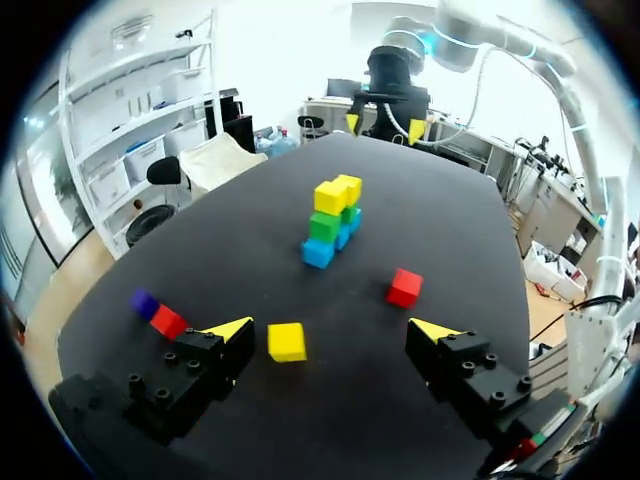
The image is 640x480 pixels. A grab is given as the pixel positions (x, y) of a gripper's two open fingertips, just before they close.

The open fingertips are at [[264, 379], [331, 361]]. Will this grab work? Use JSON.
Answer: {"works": false, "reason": "slips"}

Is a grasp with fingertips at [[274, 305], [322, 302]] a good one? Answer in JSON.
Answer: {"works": false, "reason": "misses"}

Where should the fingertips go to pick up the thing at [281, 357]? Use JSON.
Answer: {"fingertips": [[262, 347], [315, 344]]}

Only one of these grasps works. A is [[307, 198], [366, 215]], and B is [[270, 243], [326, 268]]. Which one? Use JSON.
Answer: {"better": "A", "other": "misses"}

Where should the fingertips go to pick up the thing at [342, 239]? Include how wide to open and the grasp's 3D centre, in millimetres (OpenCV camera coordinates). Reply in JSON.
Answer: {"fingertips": [[309, 199], [364, 215]], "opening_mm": 82, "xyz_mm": [8, -52, 281]}

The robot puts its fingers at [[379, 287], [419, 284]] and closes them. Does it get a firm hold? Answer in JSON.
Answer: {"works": true}

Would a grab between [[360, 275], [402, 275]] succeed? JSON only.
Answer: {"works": false, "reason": "slips"}

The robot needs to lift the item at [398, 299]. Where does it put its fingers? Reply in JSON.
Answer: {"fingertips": [[382, 285], [421, 300]]}

